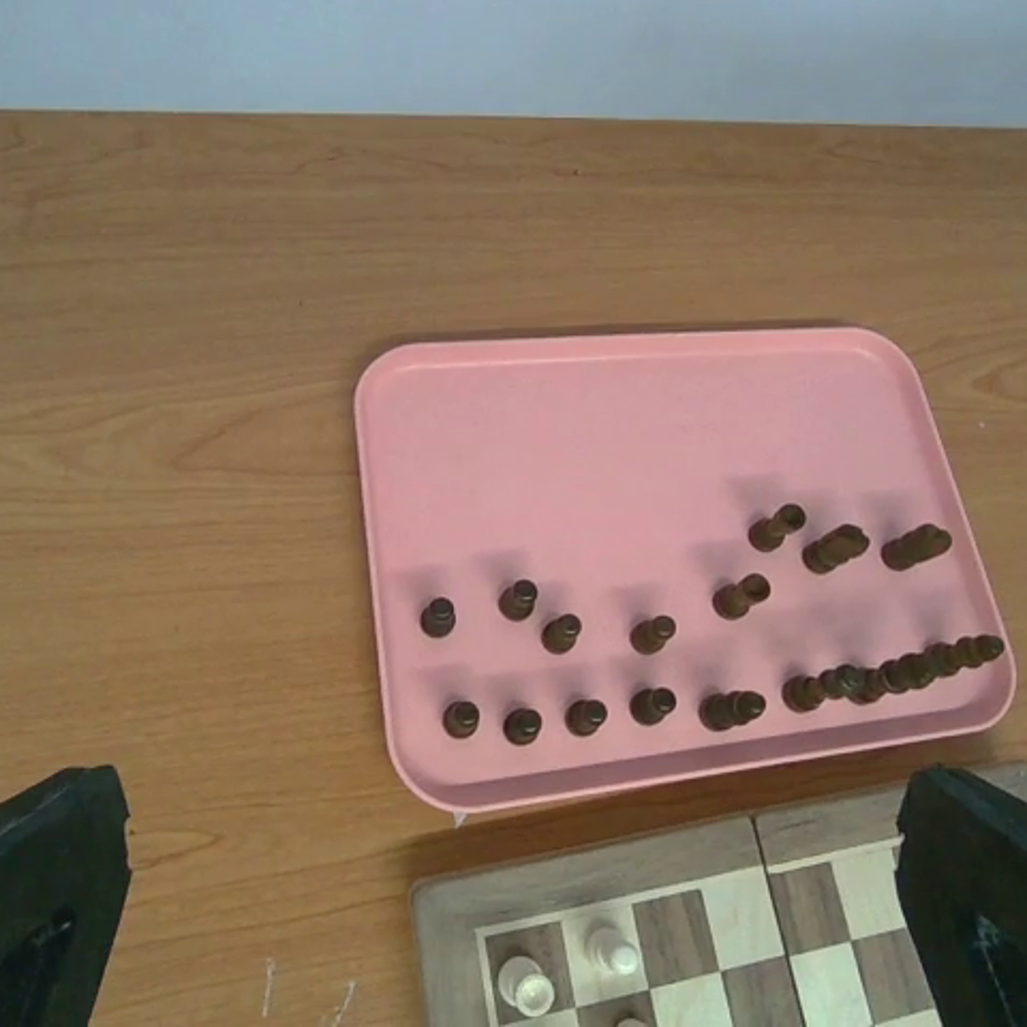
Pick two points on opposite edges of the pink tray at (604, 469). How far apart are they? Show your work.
Real size: about 22.1 cm
Edges: (650, 334), (710, 773)
Size in the image = sqrt((710 - 650)^2 + (773 - 334)^2) = 443 px
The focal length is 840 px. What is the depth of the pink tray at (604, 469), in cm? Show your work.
Depth = focal length * real size / size in the image = 840 * 22.1 / 443 = 41.9 cm
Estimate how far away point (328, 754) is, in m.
0.349
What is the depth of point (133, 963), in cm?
31.1
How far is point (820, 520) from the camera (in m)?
0.428
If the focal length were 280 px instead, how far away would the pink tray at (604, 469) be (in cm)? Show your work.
Depth = focal length * real size / size in the image = 280 * 22.1 / 443 = 14.0 cm
